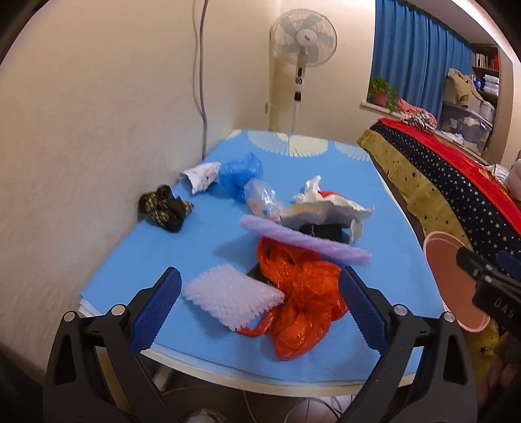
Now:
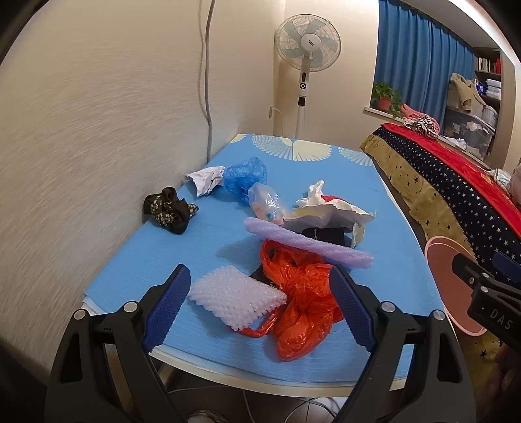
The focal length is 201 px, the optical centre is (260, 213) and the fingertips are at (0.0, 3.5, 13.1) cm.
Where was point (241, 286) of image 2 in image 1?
[237, 285]
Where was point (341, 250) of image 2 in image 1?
[339, 247]
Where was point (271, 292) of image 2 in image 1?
[268, 290]
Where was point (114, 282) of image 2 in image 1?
[109, 283]
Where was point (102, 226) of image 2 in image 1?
[97, 226]
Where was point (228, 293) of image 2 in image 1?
[224, 292]
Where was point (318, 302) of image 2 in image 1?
[316, 300]
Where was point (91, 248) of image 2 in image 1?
[86, 249]
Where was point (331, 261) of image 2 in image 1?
[329, 258]
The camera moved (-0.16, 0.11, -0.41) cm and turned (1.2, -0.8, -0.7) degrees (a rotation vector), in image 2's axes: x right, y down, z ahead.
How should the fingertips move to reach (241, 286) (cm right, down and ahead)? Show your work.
Match in image 1: (237, 285)
Lens distortion: small
Without the rotation = (237, 285) rotated by (-1.2, 0.8, 0.7) degrees = (239, 289)
Shift in y = 289 − 286 = 3 px, too small to triangulate
Depth ≈ 18.3 cm
Right of the camera ≈ -1.8 cm
Down from the camera ≈ 7.1 cm
From the fingertips = (right, down, depth) − fingertips = (-1.8, 7.1, 18.3) − (0.0, 3.5, 13.1) = (-1.8, 3.6, 5.2) cm
If I closed now, would that point be between the fingertips? no
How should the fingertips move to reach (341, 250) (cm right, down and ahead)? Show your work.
Match in image 1: (339, 247)
Lens distortion: small
Without the rotation = (339, 247) rotated by (-1.2, 0.8, 0.7) degrees = (342, 253)
Shift in y = 253 − 250 = 3 px, too small to triangulate
Depth ≈ 19.0 cm
Right of the camera ≈ 8.2 cm
Down from the camera ≈ 3.8 cm
From the fingertips = (right, down, depth) − fingertips = (8.2, 3.8, 19.0) − (0.0, 3.5, 13.1) = (8.2, 0.3, 5.9) cm
If I closed now, would that point be between the fingertips? no
